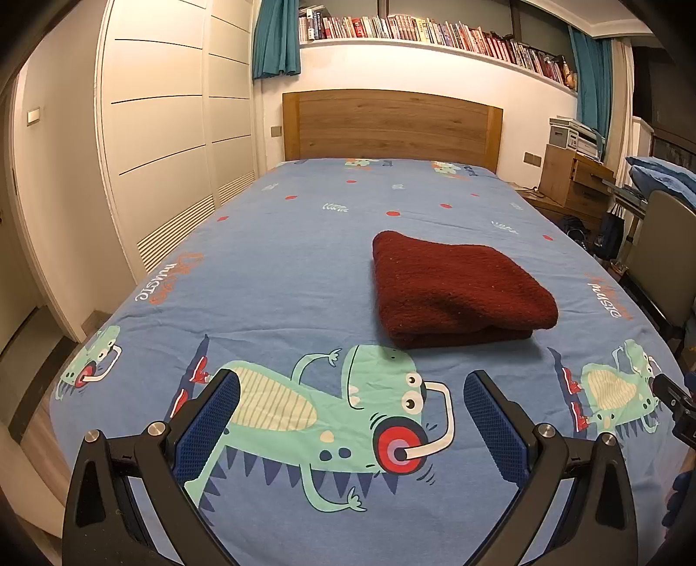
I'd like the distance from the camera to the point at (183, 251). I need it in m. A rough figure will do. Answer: About 0.61 m.
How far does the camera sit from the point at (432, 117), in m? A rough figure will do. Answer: About 1.52 m.
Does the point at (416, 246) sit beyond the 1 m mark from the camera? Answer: No.
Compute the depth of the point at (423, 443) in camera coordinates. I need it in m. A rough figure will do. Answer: About 0.25 m.
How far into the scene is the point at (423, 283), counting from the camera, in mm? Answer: About 376 mm.
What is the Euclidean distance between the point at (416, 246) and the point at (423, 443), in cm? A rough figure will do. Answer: About 33 cm.
